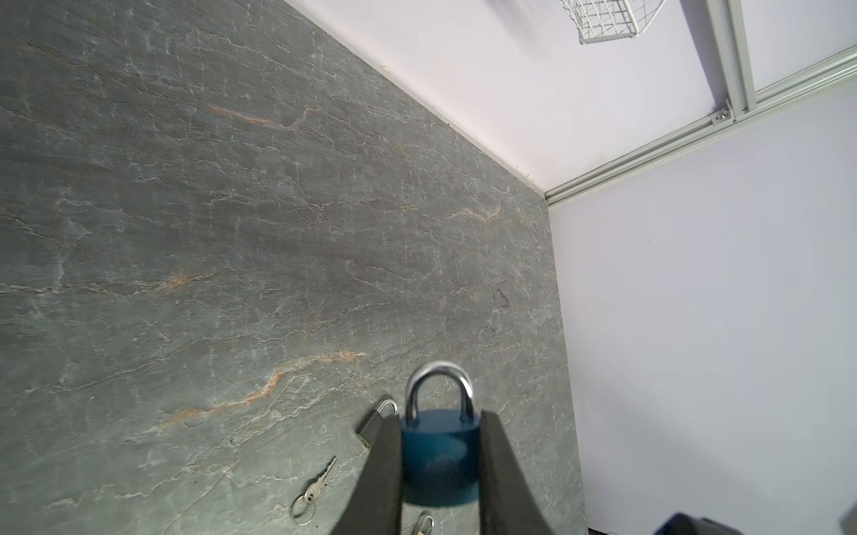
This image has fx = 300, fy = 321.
**Question:** In the wrist camera's frame, what's the left/right, up/down and forward/back translation from the glossy metal shackle seen at 438,366 to the key seen at 314,489?
**Answer:** left: 11.4 centimetres, down: 16.8 centimetres, forward: 18.9 centimetres

**Question:** If the blue padlock seen at 442,431 stays put, does the key seen at 314,489 need a nudge closer to the camera or farther from the camera to meet it?
**Answer:** closer

**Question:** Is the blue padlock seen at 442,431 too wide to be grasped by fingers that can open only to 1 centimetre? True or false?
**Answer:** true

